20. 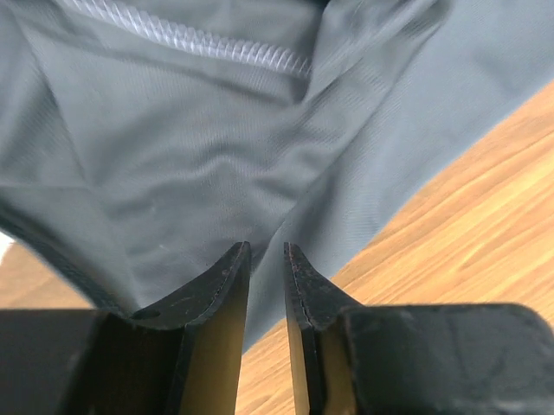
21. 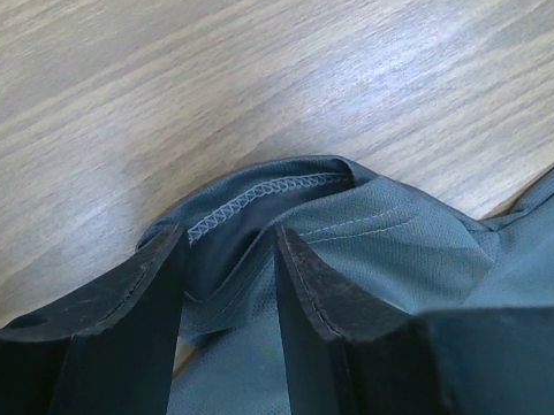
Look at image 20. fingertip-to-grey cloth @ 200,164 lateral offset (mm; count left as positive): 30
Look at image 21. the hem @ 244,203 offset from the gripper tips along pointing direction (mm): 20
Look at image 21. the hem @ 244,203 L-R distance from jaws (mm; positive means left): -5
